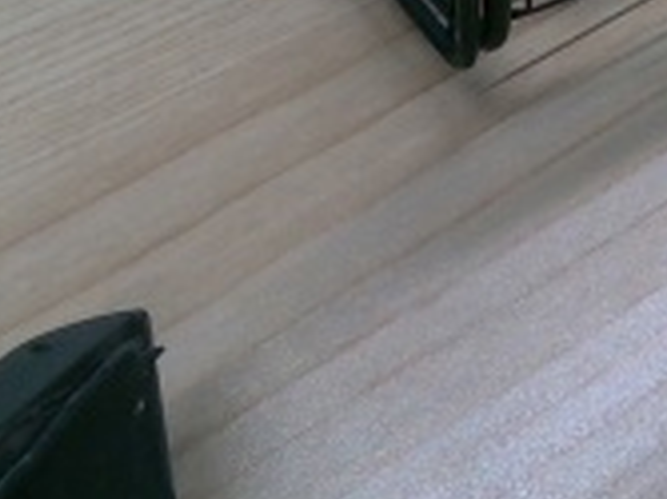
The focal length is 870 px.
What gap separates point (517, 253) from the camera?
108mm

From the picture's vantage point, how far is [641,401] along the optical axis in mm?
96

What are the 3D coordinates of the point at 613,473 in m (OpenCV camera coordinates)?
(0.031, 0.025, 0.093)

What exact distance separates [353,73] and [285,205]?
23 mm

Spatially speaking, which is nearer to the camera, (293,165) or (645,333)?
(645,333)

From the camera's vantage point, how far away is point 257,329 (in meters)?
0.109

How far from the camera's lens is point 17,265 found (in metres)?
0.119

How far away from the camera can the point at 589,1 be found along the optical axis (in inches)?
5.01

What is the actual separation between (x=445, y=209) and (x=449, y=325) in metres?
0.017

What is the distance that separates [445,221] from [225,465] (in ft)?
0.132

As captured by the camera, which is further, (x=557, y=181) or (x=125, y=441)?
(x=557, y=181)

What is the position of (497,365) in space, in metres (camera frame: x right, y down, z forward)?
(0.020, 0.014, 0.102)

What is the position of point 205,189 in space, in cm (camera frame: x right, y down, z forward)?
(-1.6, -0.8, 12.1)

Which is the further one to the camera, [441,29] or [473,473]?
[441,29]

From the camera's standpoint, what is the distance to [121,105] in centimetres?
13.0

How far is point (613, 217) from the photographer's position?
10.9 cm

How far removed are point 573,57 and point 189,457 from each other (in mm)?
75

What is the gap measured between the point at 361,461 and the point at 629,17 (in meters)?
0.076

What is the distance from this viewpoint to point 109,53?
135 mm

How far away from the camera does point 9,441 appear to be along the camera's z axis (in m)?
0.068

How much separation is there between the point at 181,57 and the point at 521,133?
0.051 metres
